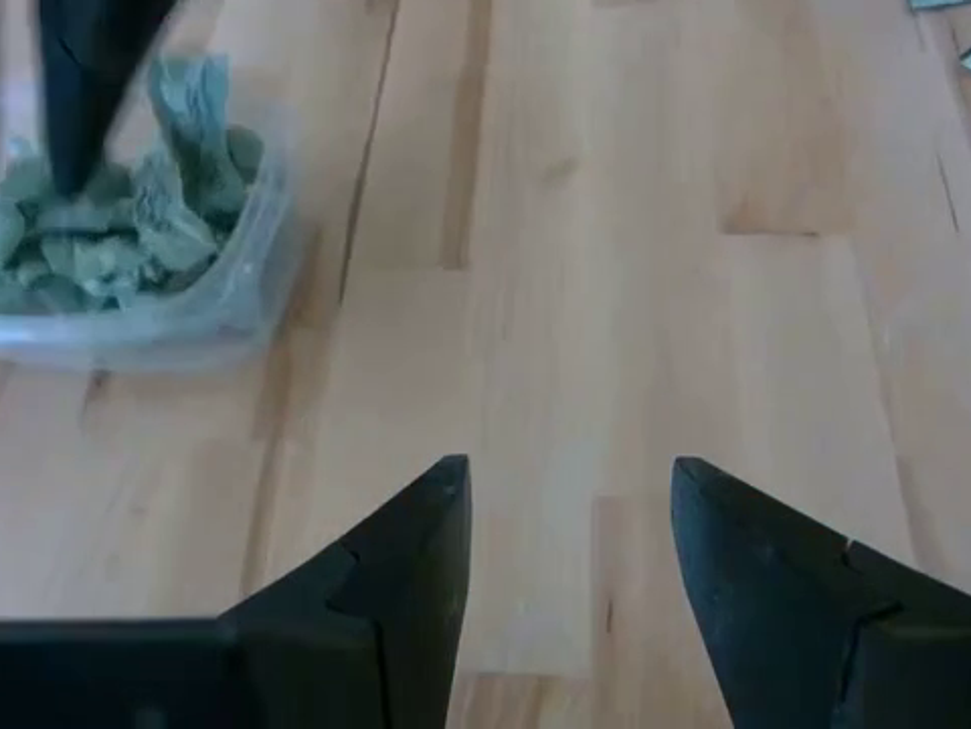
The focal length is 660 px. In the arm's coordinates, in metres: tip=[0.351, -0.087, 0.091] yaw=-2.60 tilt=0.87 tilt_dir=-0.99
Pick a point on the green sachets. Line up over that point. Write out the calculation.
Green sachets: at (83, 219)
Where the gripper would land: (568, 589)
Offset right in the picture ≈ -0.150 m
Offset up in the picture ≈ 0.109 m
Picture right, in the arm's axes = (cos(yaw), sin(yaw)) = (cos(-2.60), sin(-2.60)) = (-0.857, -0.516)
Picture up, in the arm's axes = (-sin(yaw), cos(yaw)) = (0.516, -0.857)
Move = offset right × picture right + offset up × picture up = -0.150 × (-0.857, -0.516) + 0.109 × (0.516, -0.857) = (0.185, -0.016) m
Goal = tip + move = (0.351, -0.087) + (0.185, -0.016) = (0.536, -0.103) m
Length of the move = √(0.185² + (-0.016)²) = 0.186 m
Lined up already (within 0.02 m)? 0.186 ≥ 0.02, so no
